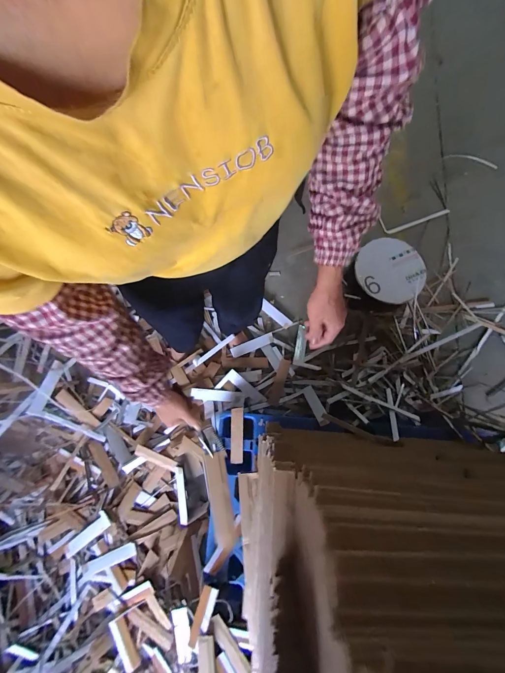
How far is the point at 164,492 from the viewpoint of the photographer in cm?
105.7

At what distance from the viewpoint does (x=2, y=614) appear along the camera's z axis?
0.91 metres

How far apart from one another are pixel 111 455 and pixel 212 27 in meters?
1.22

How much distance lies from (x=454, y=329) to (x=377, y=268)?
480 mm

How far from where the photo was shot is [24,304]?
26.6 centimetres

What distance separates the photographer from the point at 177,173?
0.613 feet

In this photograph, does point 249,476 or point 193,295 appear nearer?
point 193,295

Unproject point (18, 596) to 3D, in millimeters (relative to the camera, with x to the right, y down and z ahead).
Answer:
(-783, 871, 952)

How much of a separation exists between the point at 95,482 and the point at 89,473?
4.1cm

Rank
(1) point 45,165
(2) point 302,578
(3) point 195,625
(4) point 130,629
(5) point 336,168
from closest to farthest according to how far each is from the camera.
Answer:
(1) point 45,165 → (5) point 336,168 → (2) point 302,578 → (3) point 195,625 → (4) point 130,629

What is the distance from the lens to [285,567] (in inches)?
18.79

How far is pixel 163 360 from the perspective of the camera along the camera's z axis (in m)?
0.48

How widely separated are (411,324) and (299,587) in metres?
1.00

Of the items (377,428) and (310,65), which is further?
(377,428)

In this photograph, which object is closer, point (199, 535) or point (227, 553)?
point (227, 553)

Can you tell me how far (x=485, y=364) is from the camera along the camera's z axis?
116.9 cm

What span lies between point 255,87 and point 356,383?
1.06 m

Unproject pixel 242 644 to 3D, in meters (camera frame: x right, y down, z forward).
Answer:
(-0.028, 0.896, 0.827)

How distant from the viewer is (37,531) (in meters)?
1.02

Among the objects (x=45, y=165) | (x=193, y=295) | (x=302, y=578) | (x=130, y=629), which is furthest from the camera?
(x=130, y=629)

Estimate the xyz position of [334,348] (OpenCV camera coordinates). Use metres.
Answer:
(0.339, 0.048, 1.176)

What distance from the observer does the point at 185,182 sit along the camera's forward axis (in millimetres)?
196

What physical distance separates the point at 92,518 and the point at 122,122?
1221 mm
